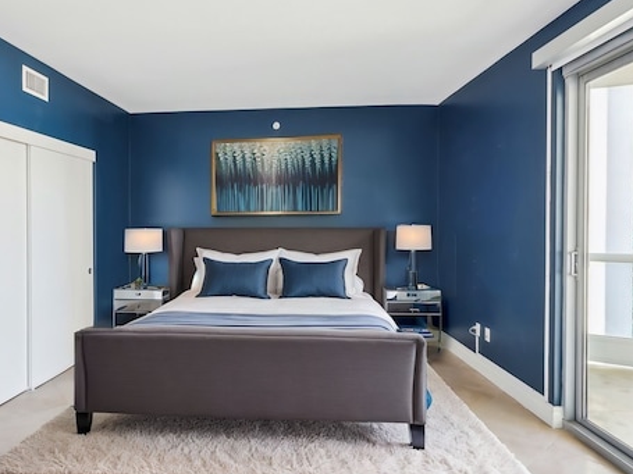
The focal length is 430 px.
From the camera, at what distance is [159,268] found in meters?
4.80

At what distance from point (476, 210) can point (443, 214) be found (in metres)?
0.81

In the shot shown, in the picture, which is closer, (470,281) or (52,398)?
(52,398)

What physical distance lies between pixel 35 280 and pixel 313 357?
2.38 metres

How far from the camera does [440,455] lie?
2.43 metres

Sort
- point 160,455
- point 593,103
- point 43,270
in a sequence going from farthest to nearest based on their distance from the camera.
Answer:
point 43,270, point 593,103, point 160,455

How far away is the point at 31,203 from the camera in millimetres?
3119

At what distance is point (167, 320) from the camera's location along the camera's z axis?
2.81 meters

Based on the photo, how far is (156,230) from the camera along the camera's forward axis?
4471 mm

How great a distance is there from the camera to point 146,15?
250 centimetres

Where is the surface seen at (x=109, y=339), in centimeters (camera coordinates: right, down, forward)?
(-121, 60, 239)

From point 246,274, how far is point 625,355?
9.23ft

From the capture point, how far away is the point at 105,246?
13.9 feet

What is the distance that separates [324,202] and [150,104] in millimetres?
2200

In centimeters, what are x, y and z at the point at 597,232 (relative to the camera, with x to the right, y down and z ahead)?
(172, -3, 280)

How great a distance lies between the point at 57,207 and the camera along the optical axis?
11.3 ft

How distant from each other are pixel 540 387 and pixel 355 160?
279cm

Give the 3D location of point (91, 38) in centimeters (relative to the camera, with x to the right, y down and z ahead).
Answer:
(-156, -137, 277)

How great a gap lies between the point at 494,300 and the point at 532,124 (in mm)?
1402

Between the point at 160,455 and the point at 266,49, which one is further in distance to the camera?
the point at 266,49

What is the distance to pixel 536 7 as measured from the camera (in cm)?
262

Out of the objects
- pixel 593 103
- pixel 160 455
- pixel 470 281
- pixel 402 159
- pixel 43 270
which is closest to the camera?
pixel 160 455

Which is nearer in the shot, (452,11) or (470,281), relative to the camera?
(452,11)
